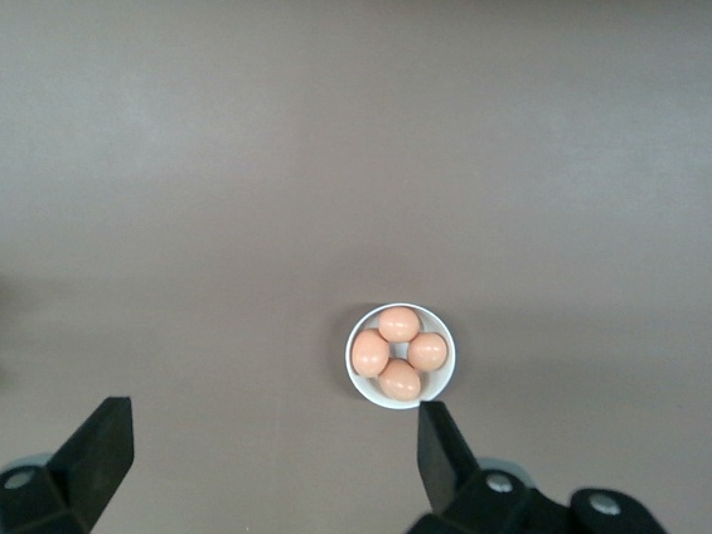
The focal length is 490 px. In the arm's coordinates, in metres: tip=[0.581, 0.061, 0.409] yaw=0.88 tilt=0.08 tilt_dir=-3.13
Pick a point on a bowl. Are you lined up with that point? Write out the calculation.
Bowl: pixel (432, 382)
Spot straight below the gripper: (317, 264)
Gap right in the picture ≈ 0.127 m
Gap up in the picture ≈ -0.126 m
Picture right, in the arm's axes = (cos(yaw), sin(yaw)) = (cos(0.88), sin(0.88)) = (0.637, 0.771)
Picture up, in the arm's axes = (-sin(yaw), cos(yaw)) = (-0.771, 0.637)
Move = gap right × picture right + gap up × picture up = 0.127 × (0.637, 0.771) + (-0.126) × (-0.771, 0.637) = (0.178, 0.018) m
Target = tip + move = (0.581, 0.061) + (0.178, 0.018) = (0.759, 0.079) m
Length of the move = √(0.178² + 0.018²) = 0.179 m
Lined up (within 0.02 m)? 0.179 ≥ 0.02, so no
